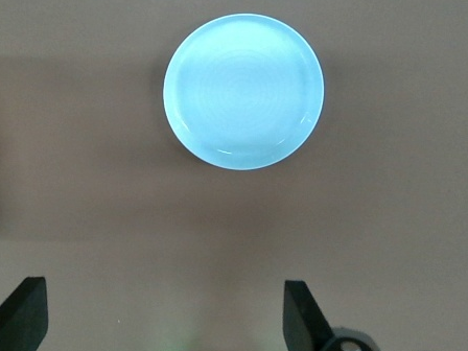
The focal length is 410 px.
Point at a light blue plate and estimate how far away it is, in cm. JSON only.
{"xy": [242, 88], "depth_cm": 47.7}
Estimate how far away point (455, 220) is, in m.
0.53
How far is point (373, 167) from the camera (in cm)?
50.6
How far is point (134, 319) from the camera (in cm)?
61.7
